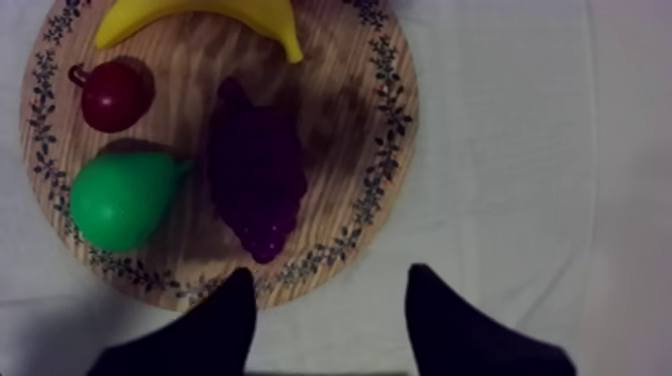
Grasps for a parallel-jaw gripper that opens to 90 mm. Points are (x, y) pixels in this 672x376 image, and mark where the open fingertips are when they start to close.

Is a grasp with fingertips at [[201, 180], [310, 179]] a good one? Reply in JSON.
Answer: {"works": true}

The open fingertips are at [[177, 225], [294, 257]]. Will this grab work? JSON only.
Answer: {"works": false, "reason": "slips"}

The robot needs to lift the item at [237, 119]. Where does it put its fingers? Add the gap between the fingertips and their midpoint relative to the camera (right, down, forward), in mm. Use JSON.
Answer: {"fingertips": [[195, 180], [315, 167]], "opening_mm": 83, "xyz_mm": [-62, -10, 259]}

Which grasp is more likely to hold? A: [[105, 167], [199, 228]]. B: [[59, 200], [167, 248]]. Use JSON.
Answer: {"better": "B", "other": "finger_hits_object"}

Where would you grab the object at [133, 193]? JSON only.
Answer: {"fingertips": [[87, 143], [165, 243]]}

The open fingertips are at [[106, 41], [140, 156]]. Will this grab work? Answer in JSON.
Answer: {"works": false, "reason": "blocked"}

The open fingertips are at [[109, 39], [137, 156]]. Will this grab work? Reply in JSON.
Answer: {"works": false, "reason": "blocked"}

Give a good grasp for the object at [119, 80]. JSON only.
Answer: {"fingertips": [[74, 75], [173, 123]]}

